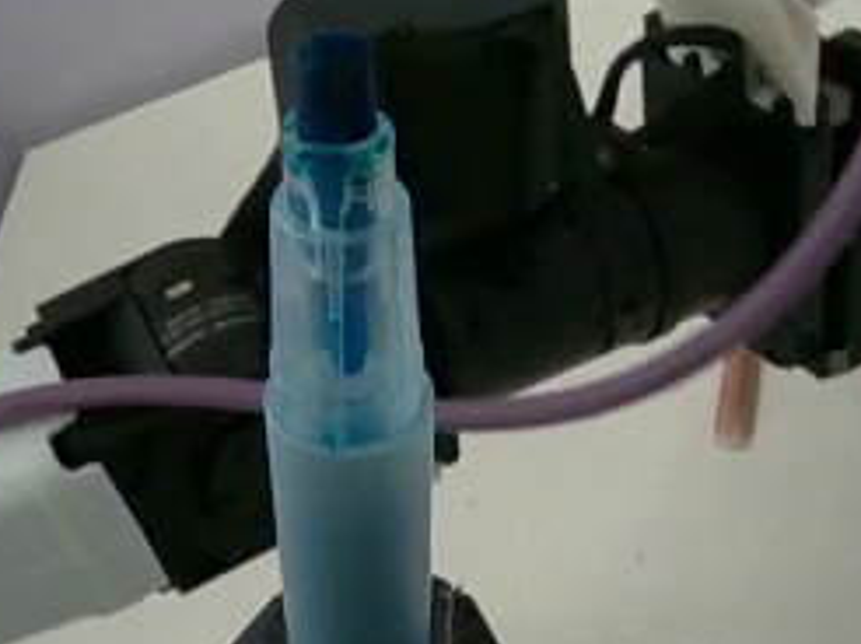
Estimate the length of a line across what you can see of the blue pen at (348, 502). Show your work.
Physical span ≈ 1.1 cm
Endpoints: (274, 502), (428, 502)
Span in the image = 428 − 274 = 154 px
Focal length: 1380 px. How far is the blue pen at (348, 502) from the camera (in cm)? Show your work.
Distance = focal length × physical span / span in the image = 1380 × 1.1 / 154 = 9.9 cm
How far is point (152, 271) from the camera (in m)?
0.35
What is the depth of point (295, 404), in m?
0.10
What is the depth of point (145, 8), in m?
0.90
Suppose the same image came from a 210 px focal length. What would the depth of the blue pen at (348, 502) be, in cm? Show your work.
Distance = focal length × physical span / span in the image = 210 × 1.1 / 154 = 1.5 cm
